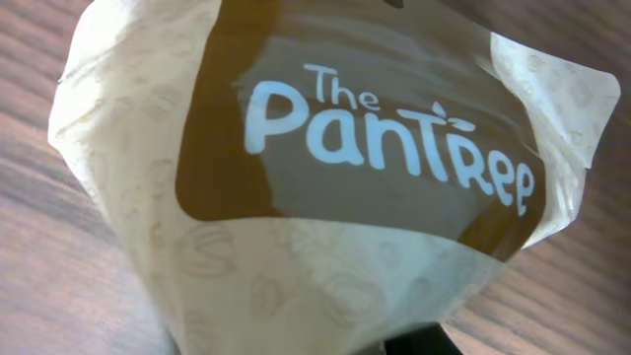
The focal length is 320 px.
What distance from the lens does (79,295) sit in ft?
0.318

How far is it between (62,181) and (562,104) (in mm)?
149

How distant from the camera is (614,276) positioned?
0.105m

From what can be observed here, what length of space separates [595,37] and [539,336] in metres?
0.097

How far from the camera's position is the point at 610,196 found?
10.1 cm

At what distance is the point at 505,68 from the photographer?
92 millimetres

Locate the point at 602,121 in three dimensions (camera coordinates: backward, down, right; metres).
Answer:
(-0.096, -0.017, 0.086)

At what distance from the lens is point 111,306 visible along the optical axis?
0.098 meters

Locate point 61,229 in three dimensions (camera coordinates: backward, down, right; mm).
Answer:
(-94, 15, -76)

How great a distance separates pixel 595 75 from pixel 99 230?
0.155 meters

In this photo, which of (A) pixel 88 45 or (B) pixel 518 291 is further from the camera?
(B) pixel 518 291

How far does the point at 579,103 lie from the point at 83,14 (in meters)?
0.143

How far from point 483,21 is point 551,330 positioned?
0.103 meters

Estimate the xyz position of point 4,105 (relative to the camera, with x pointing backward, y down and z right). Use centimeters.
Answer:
(-8.8, -2.0, -8.7)

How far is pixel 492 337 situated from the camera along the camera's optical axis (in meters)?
0.106

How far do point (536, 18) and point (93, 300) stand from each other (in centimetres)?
15.9

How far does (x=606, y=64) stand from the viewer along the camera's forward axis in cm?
9.7

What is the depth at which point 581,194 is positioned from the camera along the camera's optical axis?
100 mm

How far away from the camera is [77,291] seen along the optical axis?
9.7 centimetres
